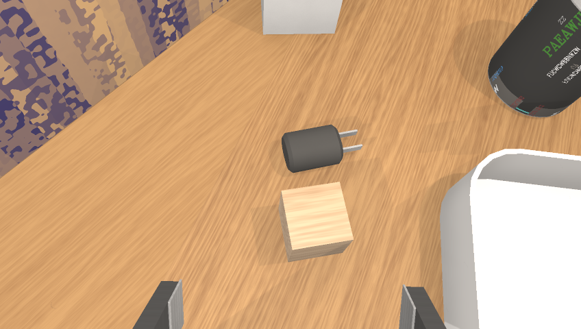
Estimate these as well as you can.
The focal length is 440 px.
the point at (349,216) camera range - 0.320 m.
the cube at (314,221) camera range - 0.276 m.
the can at (540,60) camera range - 0.316 m.
